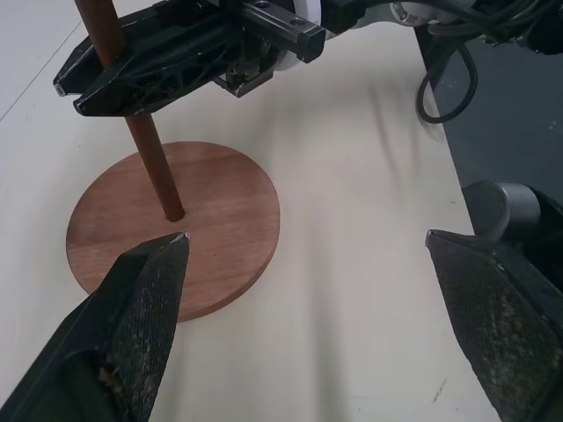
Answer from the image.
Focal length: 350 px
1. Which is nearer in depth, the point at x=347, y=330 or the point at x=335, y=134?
the point at x=347, y=330
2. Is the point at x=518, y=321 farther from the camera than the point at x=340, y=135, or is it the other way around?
the point at x=340, y=135
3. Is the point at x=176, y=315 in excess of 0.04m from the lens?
yes
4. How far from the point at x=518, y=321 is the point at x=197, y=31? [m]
roughly 0.144m
